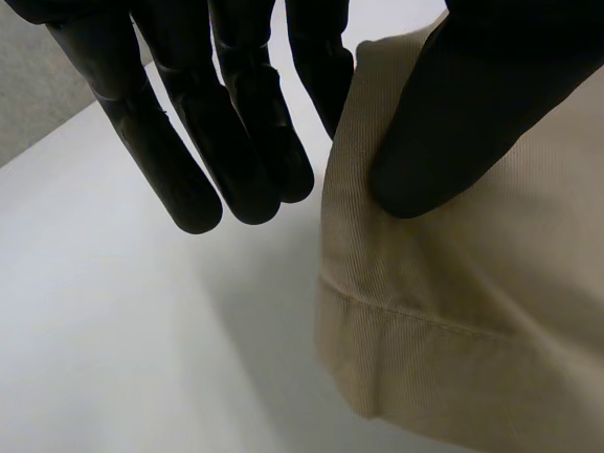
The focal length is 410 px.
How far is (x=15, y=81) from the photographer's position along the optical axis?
51.2cm

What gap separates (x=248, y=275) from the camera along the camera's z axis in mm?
234

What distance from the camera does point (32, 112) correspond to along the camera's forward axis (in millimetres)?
538

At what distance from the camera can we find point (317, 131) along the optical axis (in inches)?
11.35

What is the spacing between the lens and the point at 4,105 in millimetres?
520

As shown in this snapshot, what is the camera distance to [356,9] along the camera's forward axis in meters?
0.382

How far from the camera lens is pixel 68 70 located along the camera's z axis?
0.534 m

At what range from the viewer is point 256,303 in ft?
0.722

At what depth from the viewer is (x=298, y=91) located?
33.1 centimetres
